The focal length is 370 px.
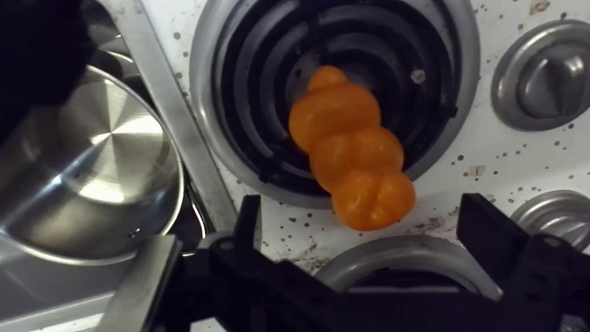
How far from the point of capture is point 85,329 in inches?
9.74

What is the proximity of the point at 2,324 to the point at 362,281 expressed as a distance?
228mm

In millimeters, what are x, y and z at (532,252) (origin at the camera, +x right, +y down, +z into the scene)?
(73, 27, 111)

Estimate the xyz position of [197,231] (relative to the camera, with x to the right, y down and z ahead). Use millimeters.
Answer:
(-59, 40, 222)

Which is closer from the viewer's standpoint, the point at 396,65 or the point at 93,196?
the point at 396,65

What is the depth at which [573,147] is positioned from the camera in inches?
7.25

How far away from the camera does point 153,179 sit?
214mm

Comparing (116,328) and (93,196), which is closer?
(116,328)

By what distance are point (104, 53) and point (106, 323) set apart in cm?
13.6

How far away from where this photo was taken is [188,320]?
0.377 ft

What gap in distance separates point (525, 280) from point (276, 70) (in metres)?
0.12

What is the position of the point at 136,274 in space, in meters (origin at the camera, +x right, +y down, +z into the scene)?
(-0.042, 0.028, 0.097)

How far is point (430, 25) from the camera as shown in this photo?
147 millimetres

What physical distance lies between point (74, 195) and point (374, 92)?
18.5cm

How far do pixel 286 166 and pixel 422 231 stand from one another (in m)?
0.09

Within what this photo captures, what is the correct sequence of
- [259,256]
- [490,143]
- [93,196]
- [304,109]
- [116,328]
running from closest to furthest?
[116,328] → [259,256] → [304,109] → [490,143] → [93,196]

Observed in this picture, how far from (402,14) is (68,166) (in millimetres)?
199

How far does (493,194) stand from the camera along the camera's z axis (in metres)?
0.20

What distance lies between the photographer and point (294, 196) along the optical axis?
18.9 cm

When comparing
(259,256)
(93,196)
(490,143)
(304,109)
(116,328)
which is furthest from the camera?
(93,196)

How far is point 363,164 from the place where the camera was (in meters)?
0.14

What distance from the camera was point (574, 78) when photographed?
15.8 cm

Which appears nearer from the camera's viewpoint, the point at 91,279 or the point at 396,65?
the point at 396,65
